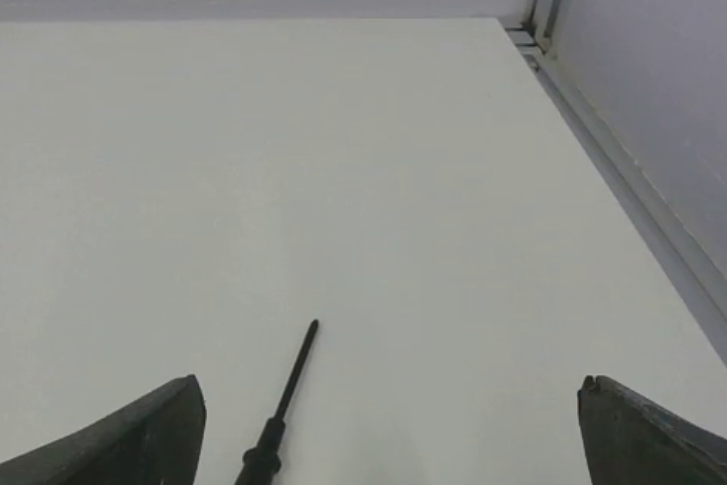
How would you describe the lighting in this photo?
Fairly dim and even
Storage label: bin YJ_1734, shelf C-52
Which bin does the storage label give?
YJ_1734
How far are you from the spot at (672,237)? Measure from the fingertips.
35.4 cm
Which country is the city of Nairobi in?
Kenya
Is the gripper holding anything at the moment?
No, its jaws are open and nothing is held between them.
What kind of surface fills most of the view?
It is a plain, flat, whitish surface with a straight edge on the right.
